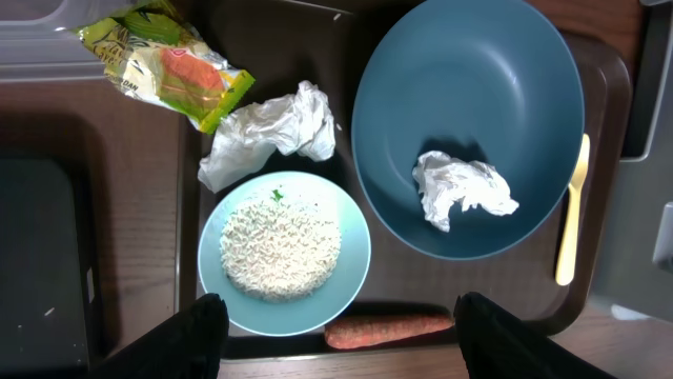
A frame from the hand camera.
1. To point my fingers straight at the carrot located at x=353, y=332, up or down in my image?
The gripper should go down.
